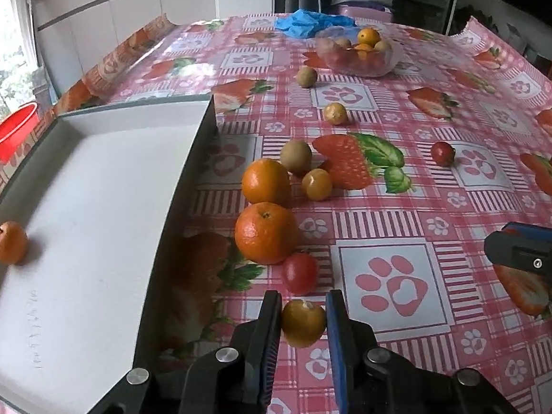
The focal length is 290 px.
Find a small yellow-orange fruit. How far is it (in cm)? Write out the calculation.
Position in the image: (303, 322)
Opposite edges: (303, 299), (303, 348)
Size in pixels = 348 − 299 = 49 px
True size ≈ 2.0 cm
Depth = focal length × true size / size in pixels = 290 × 2.0 / 49 = 11.8 cm
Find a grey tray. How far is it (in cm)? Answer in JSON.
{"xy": [77, 226], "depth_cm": 19.3}
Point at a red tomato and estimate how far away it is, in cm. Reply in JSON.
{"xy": [299, 273], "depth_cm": 16.7}
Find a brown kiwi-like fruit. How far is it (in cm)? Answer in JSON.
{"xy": [296, 156], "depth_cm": 22.7}
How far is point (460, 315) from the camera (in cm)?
17.0
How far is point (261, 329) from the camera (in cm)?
9.4
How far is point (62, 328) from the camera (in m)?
0.141
